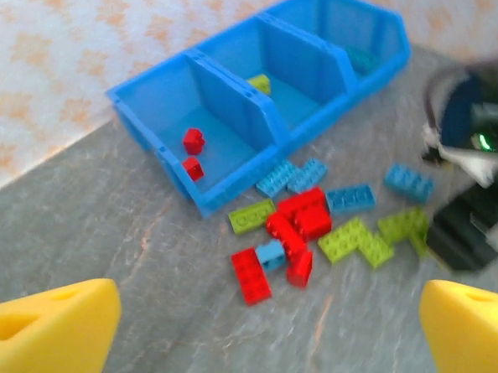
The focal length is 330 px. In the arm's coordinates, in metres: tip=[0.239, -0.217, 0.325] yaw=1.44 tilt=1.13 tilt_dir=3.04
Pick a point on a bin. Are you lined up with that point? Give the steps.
Bin: pixel (235, 96)
Where the gripper would land, going straight down: below the picture
Error right in the picture ≈ -0.062 m
Error up in the picture ≈ 0.360 m
Picture right, in the arm's axes = (cos(yaw), sin(yaw)) = (cos(1.44), sin(1.44)) = (0.130, 0.991)
Picture up, in the arm's axes = (-sin(yaw), cos(yaw)) = (-0.991, 0.130)
Move = error right × picture right + error up × picture up = -0.062 × (0.130, 0.991) + 0.360 × (-0.991, 0.130) = (-0.365, -0.015) m
New position = tip + move = (0.239, -0.217) + (-0.365, -0.015) = (-0.126, -0.232) m
Distance to move = √((-0.365)² + (-0.015)²) = 0.365 m
Lined up (within 0.02 m)? 0.365 ≥ 0.02, so no
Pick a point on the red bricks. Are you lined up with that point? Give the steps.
Red bricks: pixel (298, 222)
Where the gripper would land, going straight down: below the picture
Error right in the picture ≈ 0.020 m
Error up in the picture ≈ 0.185 m
Picture right, in the arm's axes = (cos(yaw), sin(yaw)) = (cos(1.44), sin(1.44)) = (0.130, 0.991)
Picture up, in the arm's axes = (-sin(yaw), cos(yaw)) = (-0.991, 0.130)
Move = error right × picture right + error up × picture up = 0.020 × (0.130, 0.991) + 0.185 × (-0.991, 0.130) = (-0.181, 0.044) m
New position = tip + move = (0.239, -0.217) + (-0.181, 0.044) = (0.058, -0.173) m
Distance to move = √((-0.181)² + 0.044²) = 0.186 m
Lined up (within 0.02 m)? 0.186 ≥ 0.02, so no
